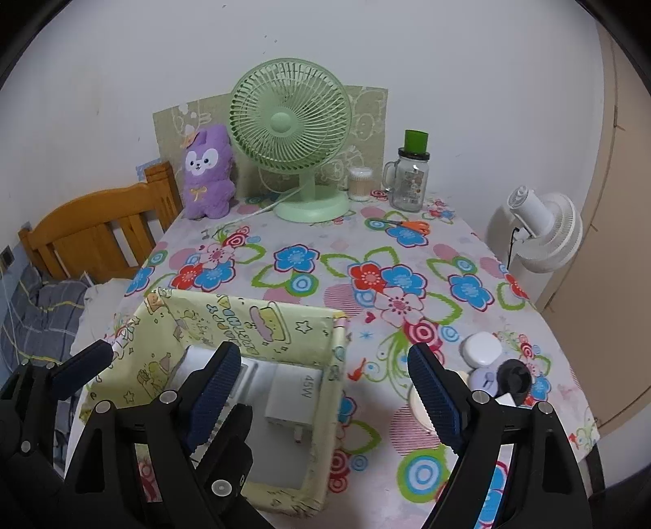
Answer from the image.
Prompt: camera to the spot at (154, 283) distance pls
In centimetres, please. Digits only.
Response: 37.4

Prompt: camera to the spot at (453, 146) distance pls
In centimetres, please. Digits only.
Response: 57.2

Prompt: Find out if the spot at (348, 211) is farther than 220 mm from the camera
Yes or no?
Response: Yes

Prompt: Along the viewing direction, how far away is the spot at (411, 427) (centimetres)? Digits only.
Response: 20.7

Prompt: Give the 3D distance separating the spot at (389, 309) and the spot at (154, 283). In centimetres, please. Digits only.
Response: 39.3

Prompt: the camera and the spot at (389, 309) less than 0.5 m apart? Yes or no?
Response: Yes

